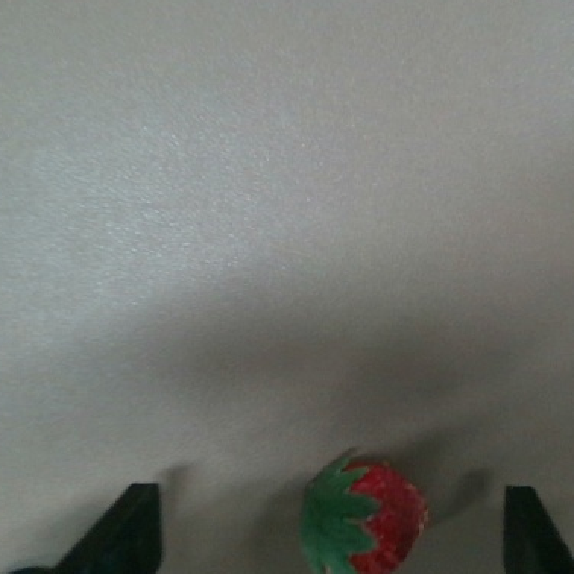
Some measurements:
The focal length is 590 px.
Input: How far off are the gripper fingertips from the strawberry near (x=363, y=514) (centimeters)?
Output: 2.0
